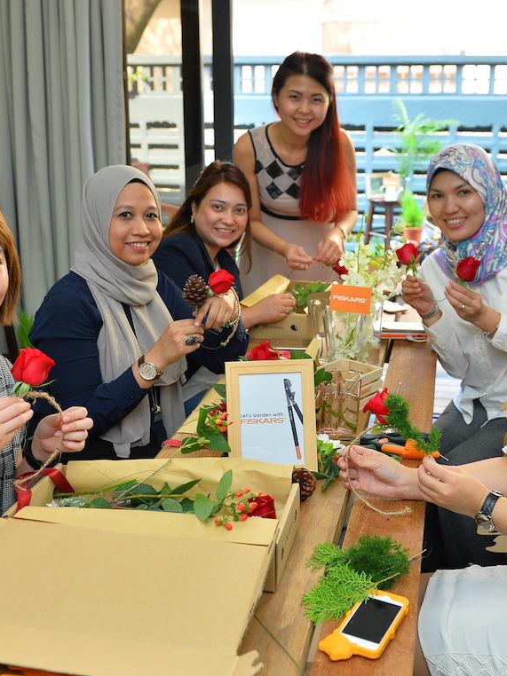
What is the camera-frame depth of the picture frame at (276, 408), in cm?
151.7
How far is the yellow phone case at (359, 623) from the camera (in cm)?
107.1
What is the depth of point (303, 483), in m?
1.46
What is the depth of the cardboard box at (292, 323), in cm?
242.6
